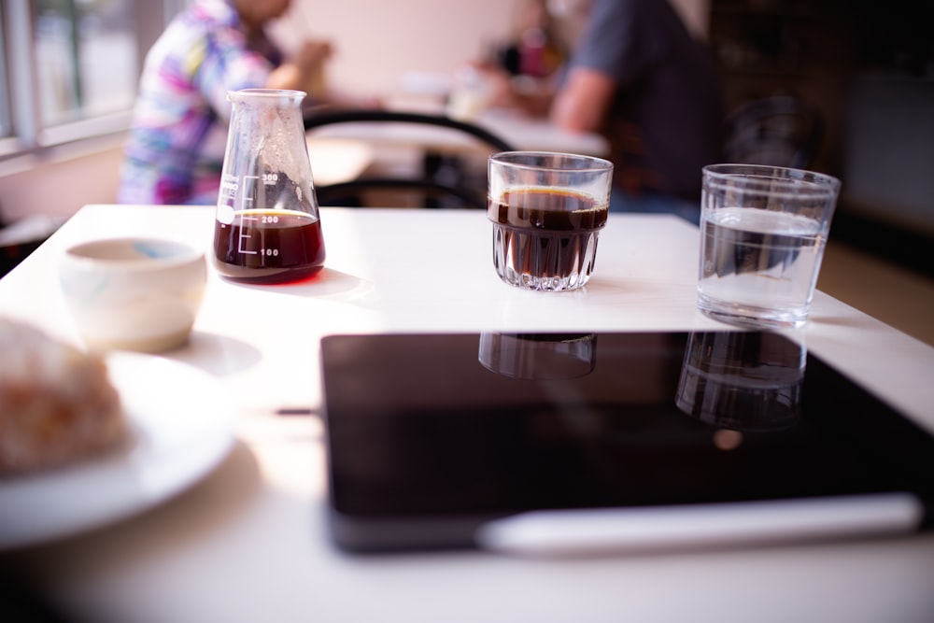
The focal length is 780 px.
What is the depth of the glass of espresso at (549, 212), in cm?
78.7
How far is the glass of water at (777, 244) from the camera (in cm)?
72.2
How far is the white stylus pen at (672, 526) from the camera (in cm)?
37.4
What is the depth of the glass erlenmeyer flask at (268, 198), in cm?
74.8
